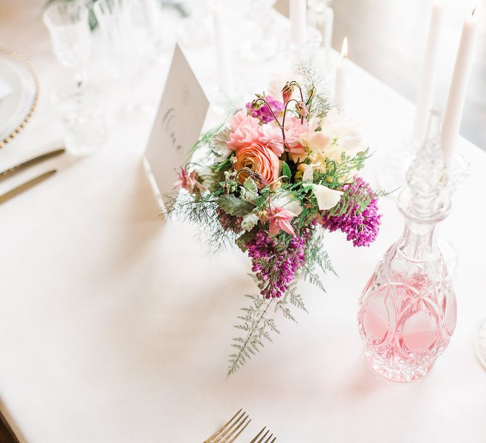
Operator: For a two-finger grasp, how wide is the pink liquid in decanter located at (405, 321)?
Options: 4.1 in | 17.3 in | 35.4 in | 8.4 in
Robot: 4.1 in
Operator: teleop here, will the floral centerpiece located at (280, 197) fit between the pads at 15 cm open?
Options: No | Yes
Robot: No
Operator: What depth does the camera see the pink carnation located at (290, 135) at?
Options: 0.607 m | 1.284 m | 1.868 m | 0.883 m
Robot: 0.883 m
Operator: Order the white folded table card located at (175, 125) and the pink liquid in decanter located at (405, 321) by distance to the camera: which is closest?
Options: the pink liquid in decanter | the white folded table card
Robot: the pink liquid in decanter
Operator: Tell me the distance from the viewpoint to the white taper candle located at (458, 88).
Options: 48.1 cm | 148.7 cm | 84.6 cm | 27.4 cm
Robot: 84.6 cm
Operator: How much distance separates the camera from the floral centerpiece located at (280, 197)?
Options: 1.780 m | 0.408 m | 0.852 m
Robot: 0.852 m
